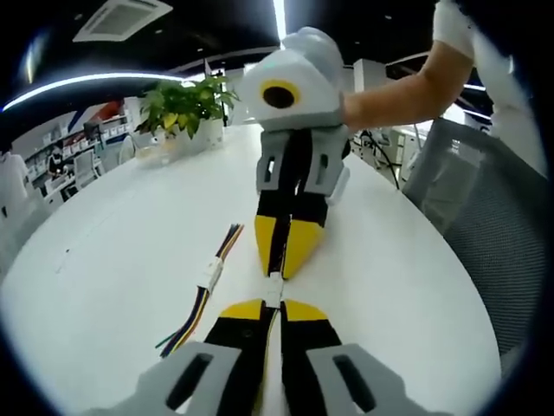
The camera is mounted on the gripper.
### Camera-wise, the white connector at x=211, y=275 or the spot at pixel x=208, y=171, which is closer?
the white connector at x=211, y=275

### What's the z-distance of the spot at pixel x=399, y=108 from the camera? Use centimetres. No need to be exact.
approx. 20 centimetres

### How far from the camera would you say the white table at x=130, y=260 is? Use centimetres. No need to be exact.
approx. 16 centimetres

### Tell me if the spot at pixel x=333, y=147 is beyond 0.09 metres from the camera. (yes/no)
yes

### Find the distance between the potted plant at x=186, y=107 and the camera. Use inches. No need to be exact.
approx. 19 inches

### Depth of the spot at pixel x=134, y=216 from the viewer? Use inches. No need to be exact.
approx. 10 inches

